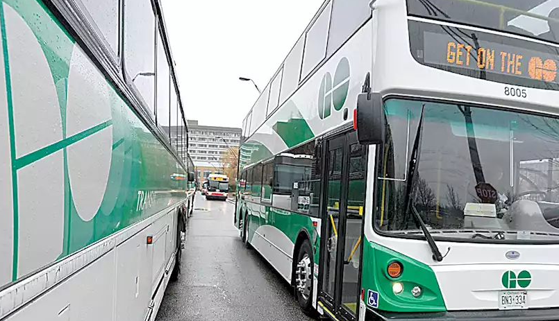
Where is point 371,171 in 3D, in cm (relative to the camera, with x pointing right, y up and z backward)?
(84, -10, -479)

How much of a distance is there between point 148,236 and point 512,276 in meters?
3.45

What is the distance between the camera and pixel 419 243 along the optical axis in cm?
458

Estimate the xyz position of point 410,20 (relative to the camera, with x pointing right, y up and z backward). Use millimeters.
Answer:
(1204, 1293, -4767)

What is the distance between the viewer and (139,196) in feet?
14.5

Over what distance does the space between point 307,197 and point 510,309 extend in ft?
11.0

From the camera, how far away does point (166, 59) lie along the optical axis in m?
7.33

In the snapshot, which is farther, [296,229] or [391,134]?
[296,229]

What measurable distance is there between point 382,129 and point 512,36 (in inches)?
68.5

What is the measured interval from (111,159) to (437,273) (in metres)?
2.93

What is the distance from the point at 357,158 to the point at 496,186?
135cm

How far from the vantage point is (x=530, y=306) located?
15.6ft

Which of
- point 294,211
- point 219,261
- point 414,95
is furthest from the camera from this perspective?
point 219,261

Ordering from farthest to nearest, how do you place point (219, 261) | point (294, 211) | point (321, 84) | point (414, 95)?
1. point (219, 261)
2. point (294, 211)
3. point (321, 84)
4. point (414, 95)

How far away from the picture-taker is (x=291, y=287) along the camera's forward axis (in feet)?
28.9

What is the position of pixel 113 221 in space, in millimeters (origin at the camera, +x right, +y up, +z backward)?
(-972, -358, -3183)

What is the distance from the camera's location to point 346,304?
551cm

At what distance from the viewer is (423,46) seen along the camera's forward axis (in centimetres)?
475

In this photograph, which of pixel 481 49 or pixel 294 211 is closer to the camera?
pixel 481 49

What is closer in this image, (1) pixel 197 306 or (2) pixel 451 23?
(2) pixel 451 23

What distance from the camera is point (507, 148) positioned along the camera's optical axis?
4868mm

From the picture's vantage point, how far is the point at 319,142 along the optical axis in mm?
6961

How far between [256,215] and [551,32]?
8915 millimetres
